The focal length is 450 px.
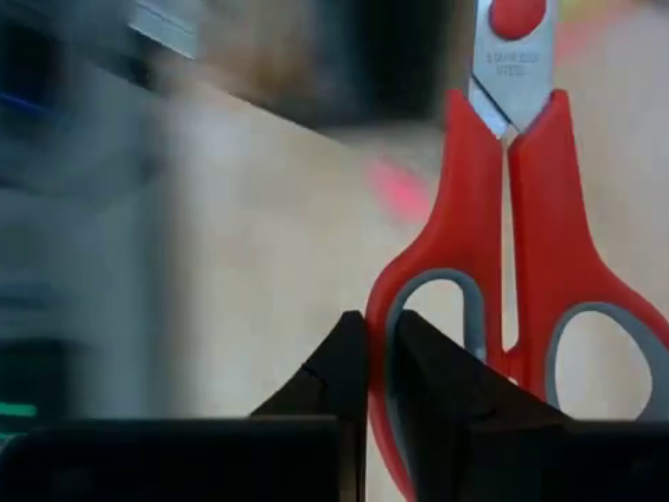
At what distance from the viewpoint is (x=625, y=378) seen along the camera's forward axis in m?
0.212

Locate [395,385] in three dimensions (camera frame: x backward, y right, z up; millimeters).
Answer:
(-90, 12, -27)

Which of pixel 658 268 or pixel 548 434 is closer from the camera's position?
pixel 548 434

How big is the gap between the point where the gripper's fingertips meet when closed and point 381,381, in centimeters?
1.8

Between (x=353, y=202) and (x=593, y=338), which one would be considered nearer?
(x=593, y=338)

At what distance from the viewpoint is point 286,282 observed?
347 millimetres

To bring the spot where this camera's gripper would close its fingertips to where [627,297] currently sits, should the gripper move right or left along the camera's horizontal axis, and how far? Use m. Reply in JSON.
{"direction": "right", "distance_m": 0.055}

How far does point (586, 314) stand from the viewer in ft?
0.736

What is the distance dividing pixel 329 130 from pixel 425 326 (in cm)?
25.8

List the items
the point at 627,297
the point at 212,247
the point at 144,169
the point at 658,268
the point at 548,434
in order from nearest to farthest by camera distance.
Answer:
the point at 548,434
the point at 627,297
the point at 658,268
the point at 212,247
the point at 144,169

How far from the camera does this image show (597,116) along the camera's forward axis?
228 millimetres

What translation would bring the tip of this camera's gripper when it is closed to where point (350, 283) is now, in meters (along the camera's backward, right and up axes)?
(-0.202, -0.001, -0.002)

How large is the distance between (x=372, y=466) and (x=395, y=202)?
172mm

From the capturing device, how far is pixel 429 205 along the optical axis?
28.0 cm

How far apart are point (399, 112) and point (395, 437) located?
243 millimetres

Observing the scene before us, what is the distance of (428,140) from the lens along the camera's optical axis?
0.284 metres

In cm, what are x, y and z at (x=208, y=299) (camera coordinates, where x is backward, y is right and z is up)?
(-40.0, -11.1, -4.2)

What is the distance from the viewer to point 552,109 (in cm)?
10.4

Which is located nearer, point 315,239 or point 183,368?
point 315,239

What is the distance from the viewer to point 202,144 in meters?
0.423

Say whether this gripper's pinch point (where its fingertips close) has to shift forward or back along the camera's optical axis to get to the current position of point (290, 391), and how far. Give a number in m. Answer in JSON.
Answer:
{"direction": "back", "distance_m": 0.041}

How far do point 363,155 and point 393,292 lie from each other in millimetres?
229

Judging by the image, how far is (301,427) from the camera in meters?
0.034

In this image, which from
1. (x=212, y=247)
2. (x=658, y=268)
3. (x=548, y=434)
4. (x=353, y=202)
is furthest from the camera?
(x=212, y=247)

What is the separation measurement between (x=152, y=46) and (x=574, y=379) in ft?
1.647

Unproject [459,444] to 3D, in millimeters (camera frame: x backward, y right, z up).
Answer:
(-57, 16, -25)

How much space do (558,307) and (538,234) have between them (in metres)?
0.017
